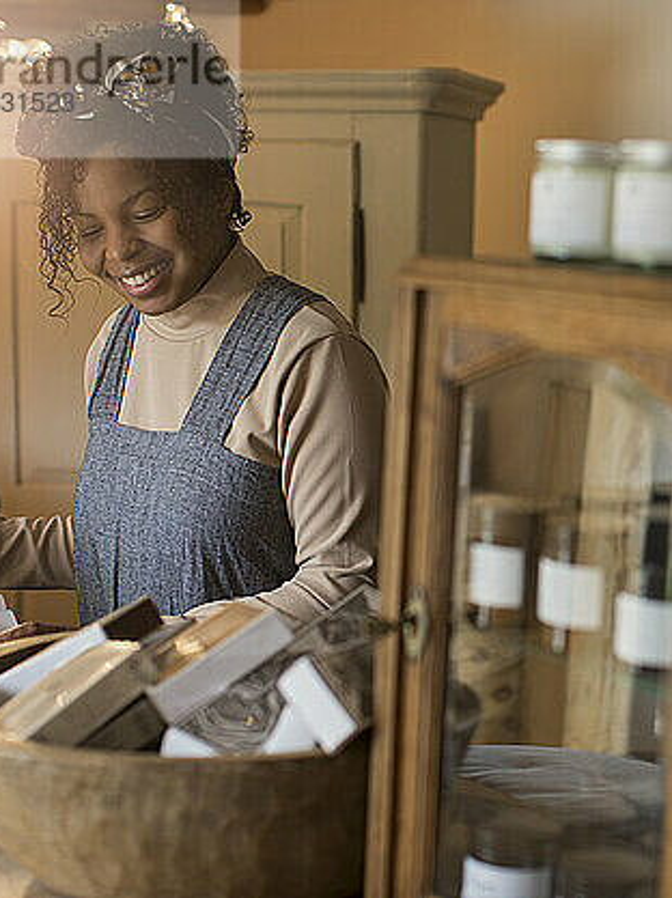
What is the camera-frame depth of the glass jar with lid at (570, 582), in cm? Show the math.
Edge pixels: (563, 509), (563, 654)
Physical span parallel to the image plane ≈ 9.7 cm
Span in the image = 654 − 509 = 145 px
Focal length ≈ 1560 px
Depth = focal length × physical span / span in the image = 1560 × 9.7 / 145 = 104.4 cm
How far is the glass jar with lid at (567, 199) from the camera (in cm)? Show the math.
Edge pixels: (572, 139), (572, 259)
Physical span parallel to the image plane ≈ 7.8 cm
Span in the image = 259 − 139 = 120 px
Depth = focal length × physical span / span in the image = 1560 × 7.8 / 120 = 101.4 cm
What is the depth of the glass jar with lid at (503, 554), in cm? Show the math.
Edge pixels: (501, 494), (497, 628)
Physical span parallel to the image plane ≈ 9.1 cm
Span in the image = √((501 − 497)² + (628 − 494)²) = 134 px
Depth = focal length × physical span / span in the image = 1560 × 9.1 / 134 = 105.9 cm
